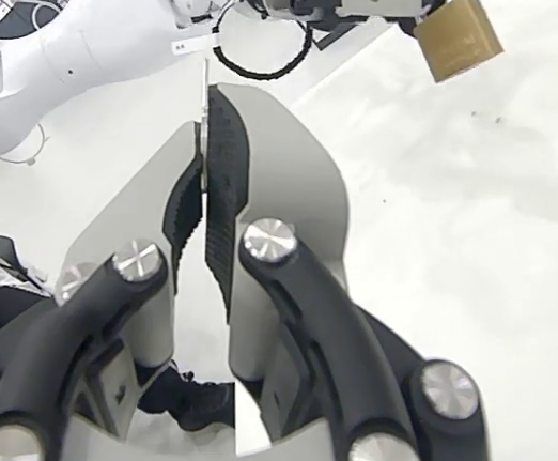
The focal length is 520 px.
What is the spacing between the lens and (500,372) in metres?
0.291

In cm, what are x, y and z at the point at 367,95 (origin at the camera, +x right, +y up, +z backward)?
(9.3, 13.5, -51.5)

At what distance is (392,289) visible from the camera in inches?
14.34

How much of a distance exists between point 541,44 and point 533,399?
0.260 metres

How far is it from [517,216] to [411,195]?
0.082 metres

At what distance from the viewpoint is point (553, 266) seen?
0.303 m

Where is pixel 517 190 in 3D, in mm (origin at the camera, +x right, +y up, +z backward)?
(147, 27, -343)

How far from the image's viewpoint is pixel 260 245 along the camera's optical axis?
0.280ft

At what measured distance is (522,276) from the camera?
1.022 ft

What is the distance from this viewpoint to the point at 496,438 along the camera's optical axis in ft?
0.905

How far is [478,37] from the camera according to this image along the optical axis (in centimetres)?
24.5

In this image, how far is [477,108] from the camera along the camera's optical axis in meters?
0.404

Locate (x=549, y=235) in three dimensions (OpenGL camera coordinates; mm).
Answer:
(149, 0, -313)

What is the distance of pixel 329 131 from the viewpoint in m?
0.525
